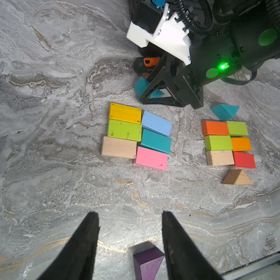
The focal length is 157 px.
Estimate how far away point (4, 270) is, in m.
0.197
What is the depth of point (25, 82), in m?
0.258
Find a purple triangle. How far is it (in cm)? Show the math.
Position in the image: (147, 265)
Endpoints: (134, 263), (161, 263)
Apparent size = 161 - 134 = 27 px
Physical size: about 4.1 cm
Depth = focal length * physical size / apparent size = 157 * 4.1 / 27 = 23.8 cm
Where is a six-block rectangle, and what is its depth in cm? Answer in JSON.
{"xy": [135, 135], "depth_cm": 28.1}
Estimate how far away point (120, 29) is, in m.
0.344
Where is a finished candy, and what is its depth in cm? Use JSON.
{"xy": [227, 145], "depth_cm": 34.0}
